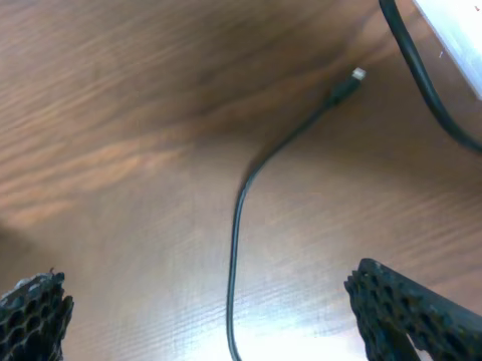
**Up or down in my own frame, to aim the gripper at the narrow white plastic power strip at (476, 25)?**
up

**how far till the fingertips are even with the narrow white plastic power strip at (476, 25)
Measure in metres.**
about 0.167 metres

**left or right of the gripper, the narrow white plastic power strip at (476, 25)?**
right

